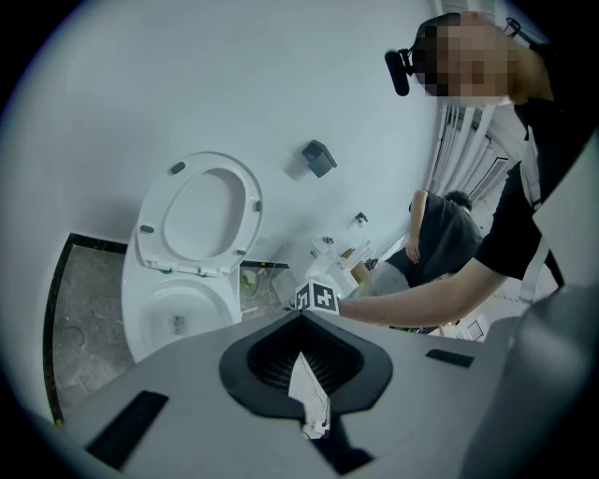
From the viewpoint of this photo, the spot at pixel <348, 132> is 0.75 meters away.
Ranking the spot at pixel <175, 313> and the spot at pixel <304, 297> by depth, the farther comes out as the spot at pixel <175, 313>.
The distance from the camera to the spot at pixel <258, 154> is 0.63 meters.
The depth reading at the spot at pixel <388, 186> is 1.44 meters.
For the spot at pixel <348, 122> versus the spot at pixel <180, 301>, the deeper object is the spot at pixel <348, 122>.
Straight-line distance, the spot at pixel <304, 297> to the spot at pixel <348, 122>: 0.98 meters.
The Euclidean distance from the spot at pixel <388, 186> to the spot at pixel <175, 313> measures 2.10 meters.
